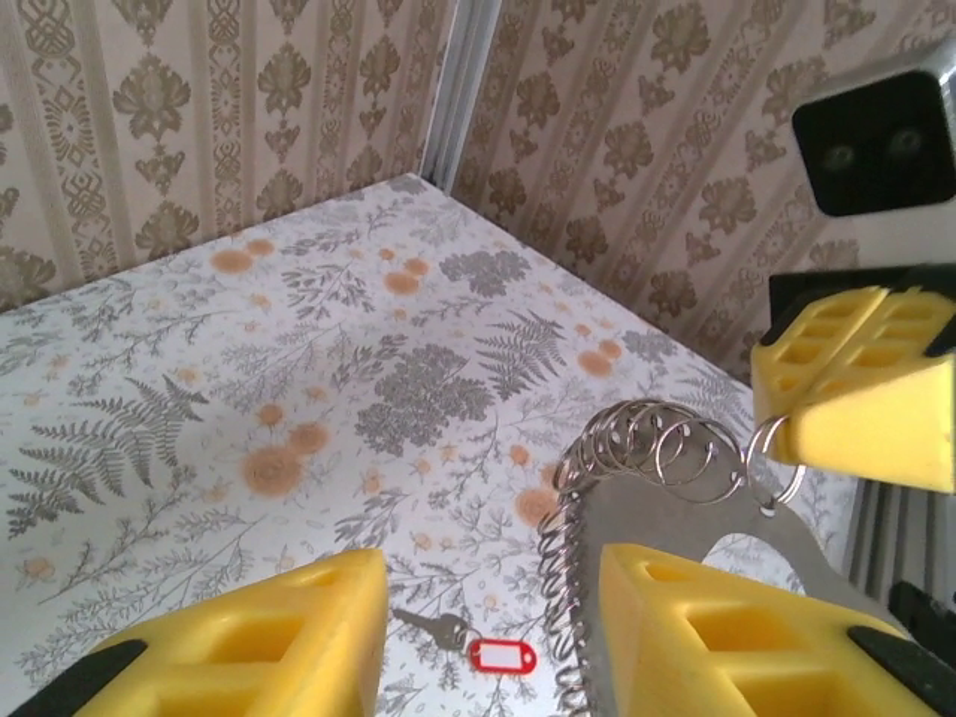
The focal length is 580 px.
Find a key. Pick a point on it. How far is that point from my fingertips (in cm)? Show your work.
Where the fingertips would meet: pixel (494, 572), depth ≈ 9.4 cm
Key: pixel (450, 634), depth ≈ 40.4 cm
Ahead = object depth - fingertip depth = 40.4 - 9.4 = 31.0 cm
Right of the fingertips ≈ -2.5 cm
Down from the fingertips ≈ 15.7 cm
Total distance = sqrt(ahead^2 + right^2 + down^2) = sqrt(31.0^2 + (-2.5)^2 + 15.7^2) = 34.8 cm
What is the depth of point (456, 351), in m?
0.61
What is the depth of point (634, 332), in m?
0.72
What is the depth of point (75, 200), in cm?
49.1
